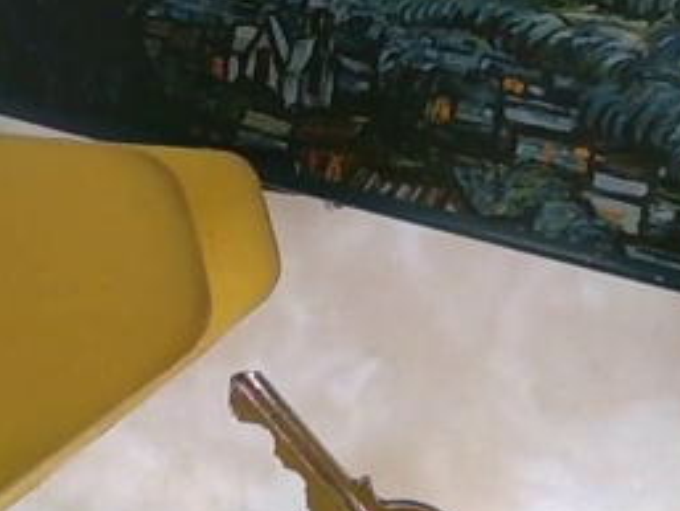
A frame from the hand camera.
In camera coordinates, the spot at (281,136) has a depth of 5.6 inches.
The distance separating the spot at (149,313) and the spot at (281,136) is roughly 2.6 inches.
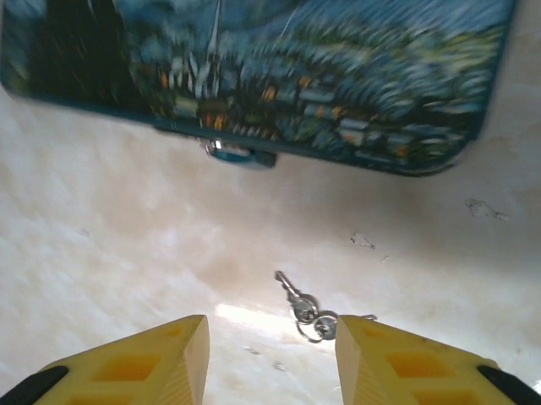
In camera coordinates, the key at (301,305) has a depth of 6.7 inches.
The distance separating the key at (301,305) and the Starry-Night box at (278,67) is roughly 4.8 inches.
